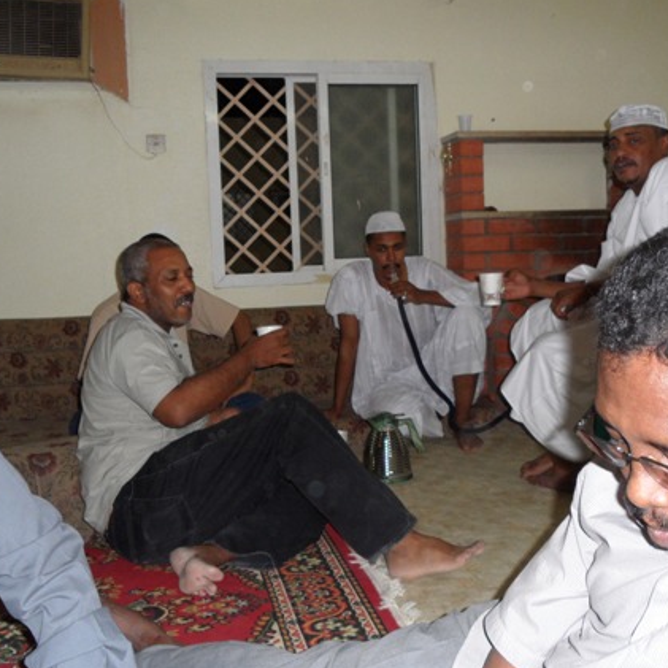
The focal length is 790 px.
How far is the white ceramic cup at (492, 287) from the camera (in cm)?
236.0
